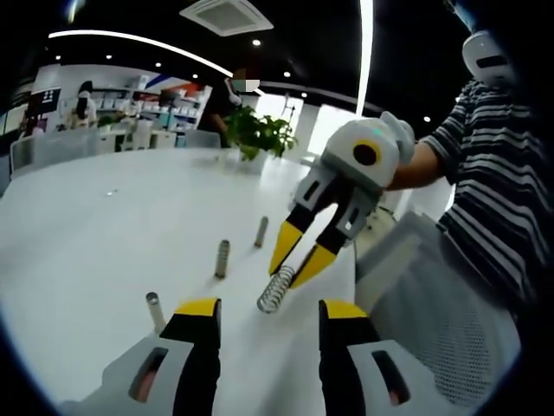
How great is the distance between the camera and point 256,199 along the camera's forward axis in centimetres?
55.2

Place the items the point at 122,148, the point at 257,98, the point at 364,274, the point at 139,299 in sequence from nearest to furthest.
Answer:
the point at 139,299, the point at 364,274, the point at 122,148, the point at 257,98

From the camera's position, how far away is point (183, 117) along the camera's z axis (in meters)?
4.188

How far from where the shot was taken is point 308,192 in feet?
0.590

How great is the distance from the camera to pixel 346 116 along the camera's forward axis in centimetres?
422.7

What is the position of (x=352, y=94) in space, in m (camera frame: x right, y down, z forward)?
(1.967, -3.023, 3.586)

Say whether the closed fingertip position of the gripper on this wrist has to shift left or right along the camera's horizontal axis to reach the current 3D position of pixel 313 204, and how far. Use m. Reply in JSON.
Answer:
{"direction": "right", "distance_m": 0.034}

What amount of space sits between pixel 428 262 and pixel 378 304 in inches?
4.45

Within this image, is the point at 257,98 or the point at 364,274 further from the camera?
the point at 257,98

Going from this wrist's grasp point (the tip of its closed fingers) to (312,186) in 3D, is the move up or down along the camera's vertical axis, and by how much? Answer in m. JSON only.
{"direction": "up", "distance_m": 0.088}

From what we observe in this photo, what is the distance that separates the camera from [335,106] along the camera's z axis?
13.994 ft

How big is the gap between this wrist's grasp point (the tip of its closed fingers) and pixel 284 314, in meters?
0.112

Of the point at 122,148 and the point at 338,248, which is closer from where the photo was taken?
the point at 338,248

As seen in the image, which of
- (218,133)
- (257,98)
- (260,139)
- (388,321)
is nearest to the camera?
(388,321)

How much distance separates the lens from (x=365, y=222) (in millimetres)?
171

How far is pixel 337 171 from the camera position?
187mm

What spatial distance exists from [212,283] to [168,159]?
80.7 centimetres

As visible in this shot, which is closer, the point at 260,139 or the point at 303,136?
the point at 260,139

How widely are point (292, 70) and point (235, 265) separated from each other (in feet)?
15.740

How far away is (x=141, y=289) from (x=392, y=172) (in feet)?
1.001

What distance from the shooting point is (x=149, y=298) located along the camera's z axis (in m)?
0.111

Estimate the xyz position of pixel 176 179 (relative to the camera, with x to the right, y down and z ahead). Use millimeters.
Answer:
(-326, -118, 541)

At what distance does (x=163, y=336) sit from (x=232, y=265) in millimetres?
207

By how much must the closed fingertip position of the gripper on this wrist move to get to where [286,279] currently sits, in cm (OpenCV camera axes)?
(0.7, -0.3, 3.7)

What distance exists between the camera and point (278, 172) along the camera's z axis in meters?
1.113

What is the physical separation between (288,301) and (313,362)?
0.312 feet

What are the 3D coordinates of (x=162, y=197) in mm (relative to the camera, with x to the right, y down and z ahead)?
(-282, -46, 400)
